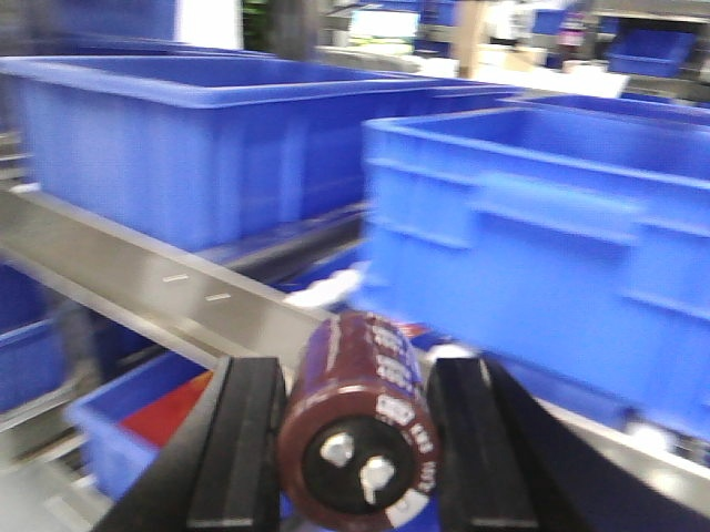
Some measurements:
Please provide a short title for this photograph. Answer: Robotic Gripper Among Storage Bins
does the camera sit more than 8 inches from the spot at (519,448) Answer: No
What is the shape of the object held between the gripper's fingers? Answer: The held object is cylindrical.
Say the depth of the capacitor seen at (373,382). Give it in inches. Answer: Around 4.1 inches
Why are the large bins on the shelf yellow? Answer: They are blue, not yellow.
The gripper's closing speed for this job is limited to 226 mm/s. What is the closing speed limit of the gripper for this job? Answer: The closing speed limit of the gripper is 226 mm/s.
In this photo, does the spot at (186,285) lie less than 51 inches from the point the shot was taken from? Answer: Yes
